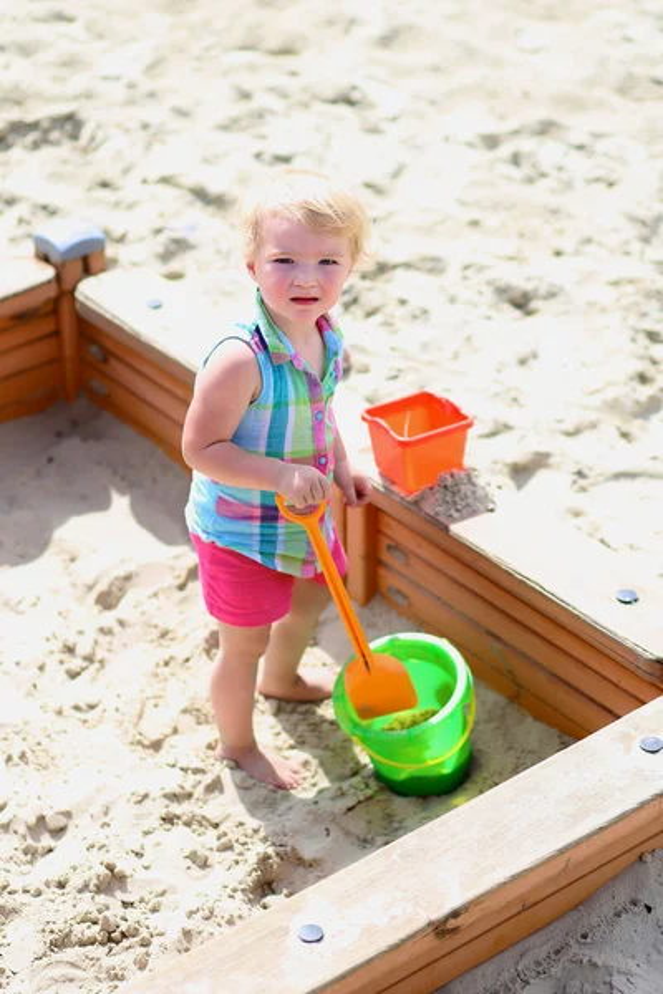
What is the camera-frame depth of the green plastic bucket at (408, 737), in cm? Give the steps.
Edges: (403, 632), (404, 795)
True size across the view: about 26.0 cm
Size in pixels = sqrt((404 - 403)^2 + (795 - 632)^2) = 163 px
Focal length: about 1480 px
Depth = focal length * true size / size in pixels = 1480 * 26.0 / 163 = 236.1 cm
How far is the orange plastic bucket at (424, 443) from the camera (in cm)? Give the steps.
Edges: (372, 454), (473, 424)
True size across the view: about 17.7 cm
Size in pixels = sqrt((473 - 372)^2 + (454 - 424)^2) = 105 px
Depth = focal length * true size / size in pixels = 1480 * 17.7 / 105 = 249.5 cm
